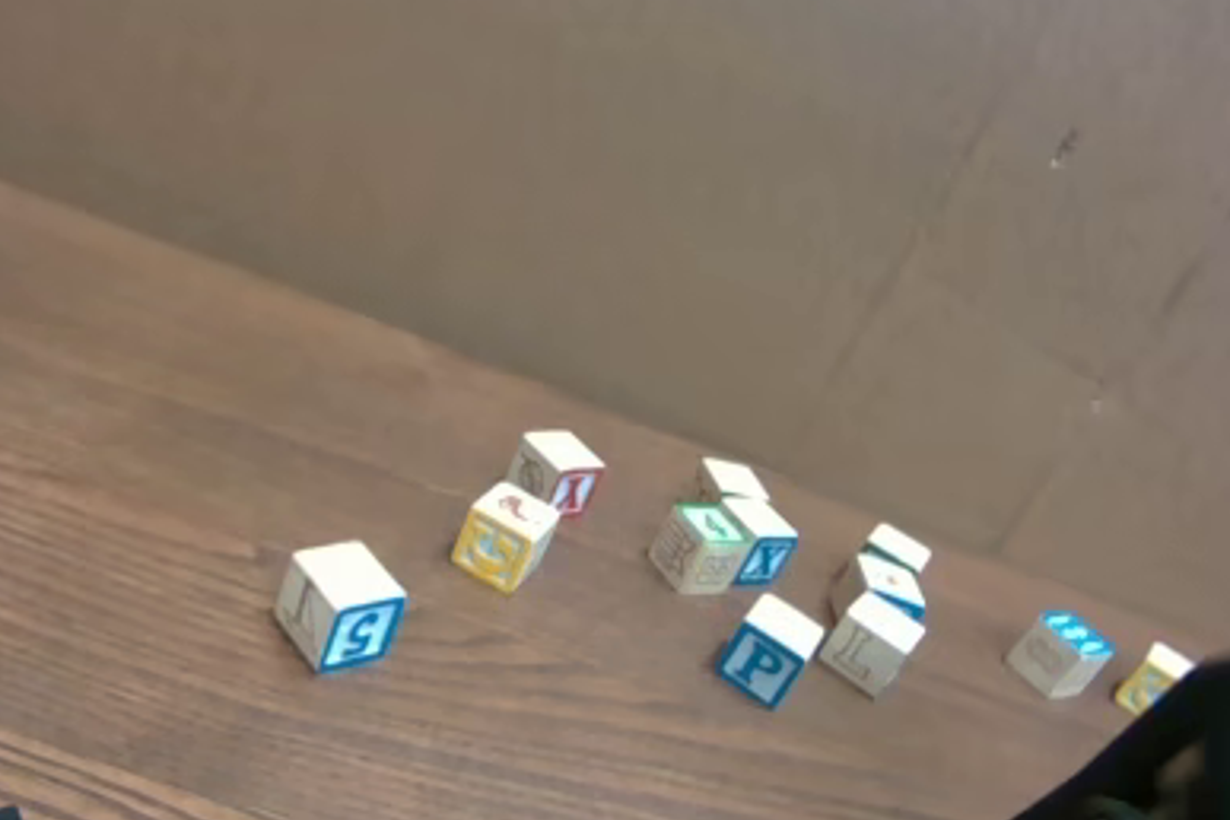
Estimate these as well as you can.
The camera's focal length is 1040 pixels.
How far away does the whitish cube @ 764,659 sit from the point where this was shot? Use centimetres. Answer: Maybe 42.3 centimetres.
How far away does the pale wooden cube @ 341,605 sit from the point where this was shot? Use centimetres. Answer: Maybe 34.0 centimetres.
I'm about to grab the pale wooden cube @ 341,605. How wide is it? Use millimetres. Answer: I'd estimate 39 millimetres.
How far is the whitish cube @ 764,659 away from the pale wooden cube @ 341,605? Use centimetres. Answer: roughly 18.3 centimetres
